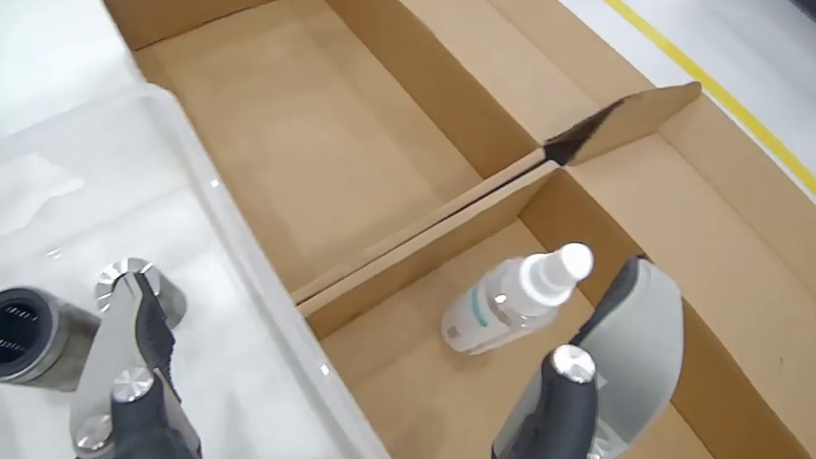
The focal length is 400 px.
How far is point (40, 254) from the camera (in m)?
0.28
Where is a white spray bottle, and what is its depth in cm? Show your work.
Position in the image: (509, 309)
Edges: (503, 261), (532, 332)
Apparent size = √((532 − 503)² + (332 − 261)²) = 77 px
Actual size ≈ 4.0 cm
Distance from the camera = focal length × actual size / apparent size = 400 × 4.0 / 77 = 20.8 cm
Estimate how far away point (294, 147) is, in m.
0.34
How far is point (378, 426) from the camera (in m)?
0.26
